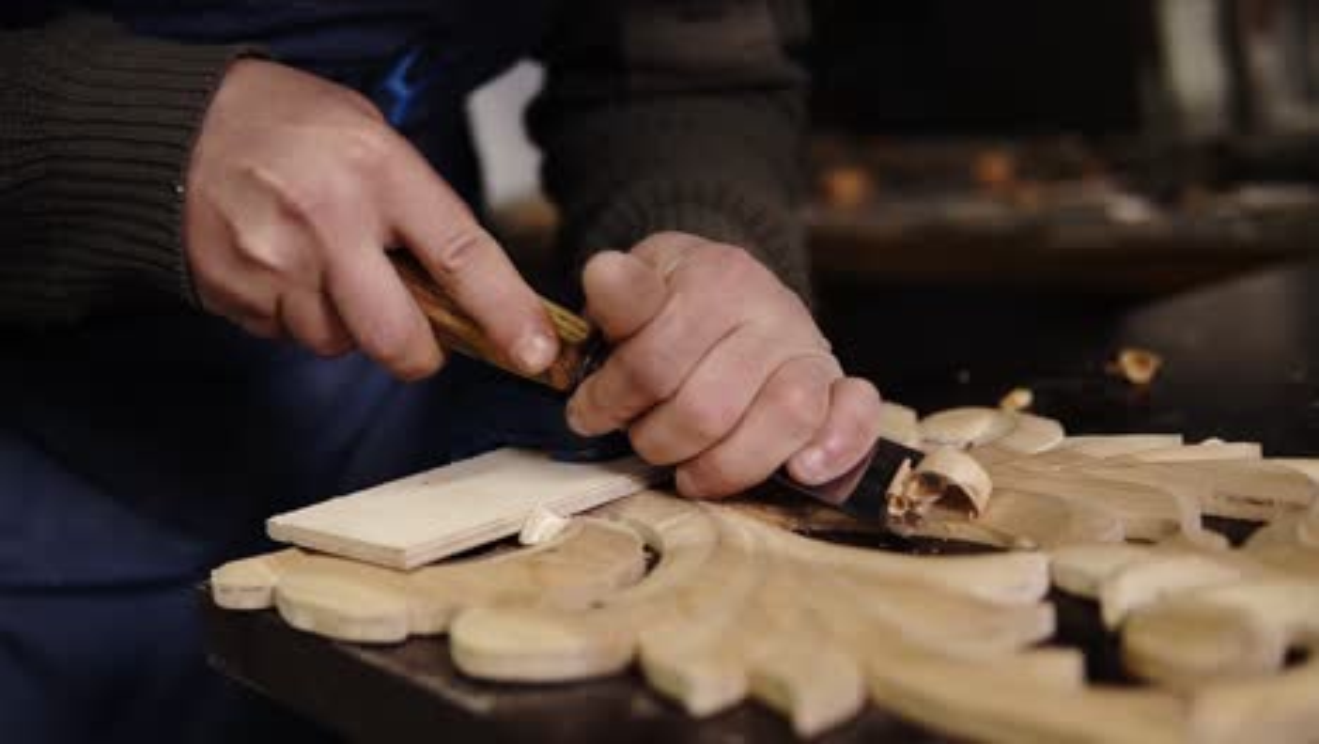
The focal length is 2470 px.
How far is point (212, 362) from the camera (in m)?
0.99
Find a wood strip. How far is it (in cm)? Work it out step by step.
Position in the image: (457, 505)
Opposite edges: (271, 536), (658, 469)
Size in the image = sqrt((658 - 271)**2 + (536 - 469)**2) = 393 px
Actual size ~ 12.5 cm
Depth = focal length * actual size / size in the image = 2470 * 12.5 / 393 = 78.6 cm
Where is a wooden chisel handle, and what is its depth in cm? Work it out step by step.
Position in the image: (480, 345)
Opposite edges: (390, 257), (593, 367)
Size in the image = sqrt((593 - 390)**2 + (367 - 257)**2) = 231 px
Actual size ~ 7.5 cm
Depth = focal length * actual size / size in the image = 2470 * 7.5 / 231 = 80.2 cm
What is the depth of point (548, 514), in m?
0.79
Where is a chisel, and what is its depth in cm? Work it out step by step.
Position in the image: (593, 353)
Opposite edges: (395, 263), (897, 511)
Size in the image = sqrt((897 - 395)**2 + (511 - 263)**2) = 560 px
Actual size ~ 18.2 cm
Depth = focal length * actual size / size in the image = 2470 * 18.2 / 560 = 80.3 cm
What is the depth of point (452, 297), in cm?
79.8
